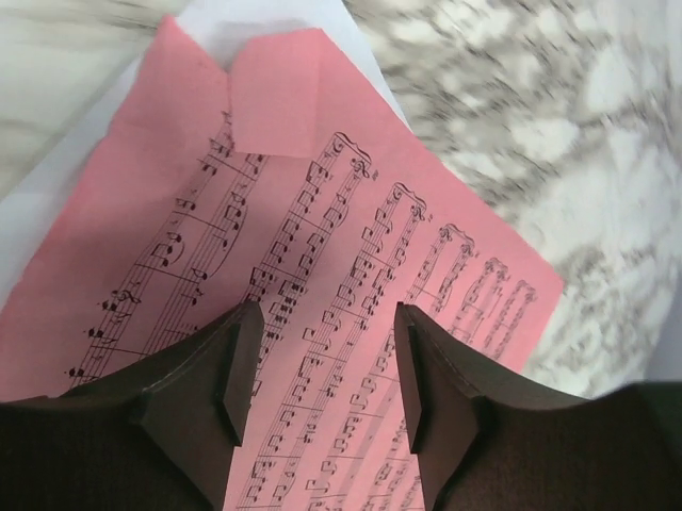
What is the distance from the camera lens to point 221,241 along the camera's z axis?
13.5 centimetres

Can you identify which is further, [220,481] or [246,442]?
[246,442]

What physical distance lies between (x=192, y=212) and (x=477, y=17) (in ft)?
0.483

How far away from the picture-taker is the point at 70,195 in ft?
0.355

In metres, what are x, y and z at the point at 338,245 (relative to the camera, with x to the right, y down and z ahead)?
(-0.002, -0.006, 0.164)

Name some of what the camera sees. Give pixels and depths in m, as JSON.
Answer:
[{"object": "white page", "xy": [43, 202], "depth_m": 0.105}, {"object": "pink sheet-music page", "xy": [320, 213], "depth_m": 0.154}]

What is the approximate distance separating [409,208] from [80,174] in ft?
0.402

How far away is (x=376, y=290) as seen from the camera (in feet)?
0.604

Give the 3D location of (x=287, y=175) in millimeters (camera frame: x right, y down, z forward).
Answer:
(-19, -29, 141)

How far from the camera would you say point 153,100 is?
0.113 meters

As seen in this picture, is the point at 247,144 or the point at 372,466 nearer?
the point at 247,144

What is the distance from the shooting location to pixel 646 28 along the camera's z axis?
27.6cm

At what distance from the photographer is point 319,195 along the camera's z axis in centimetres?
15.1

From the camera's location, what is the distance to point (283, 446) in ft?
0.590

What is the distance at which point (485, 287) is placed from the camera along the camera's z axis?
0.238m

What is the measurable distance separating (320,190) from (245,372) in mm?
68

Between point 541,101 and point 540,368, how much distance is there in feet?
0.718

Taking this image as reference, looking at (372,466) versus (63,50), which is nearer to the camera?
(63,50)
